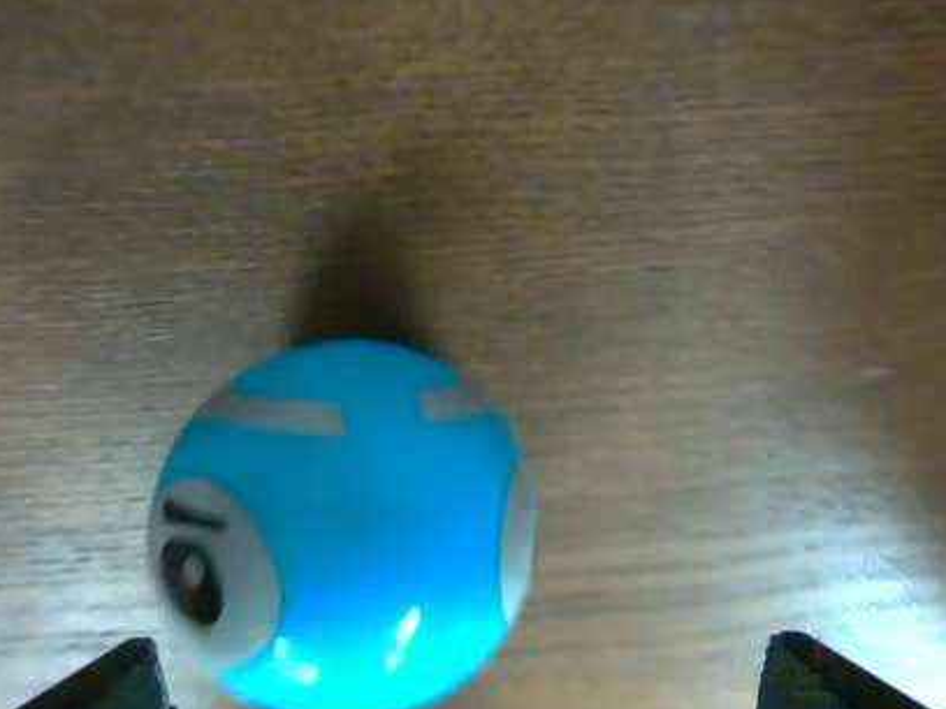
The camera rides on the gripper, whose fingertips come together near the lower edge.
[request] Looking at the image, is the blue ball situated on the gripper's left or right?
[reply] Left
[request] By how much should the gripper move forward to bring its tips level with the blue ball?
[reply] Approximately 1.3 centimetres
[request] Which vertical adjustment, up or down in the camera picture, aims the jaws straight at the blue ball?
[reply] Up
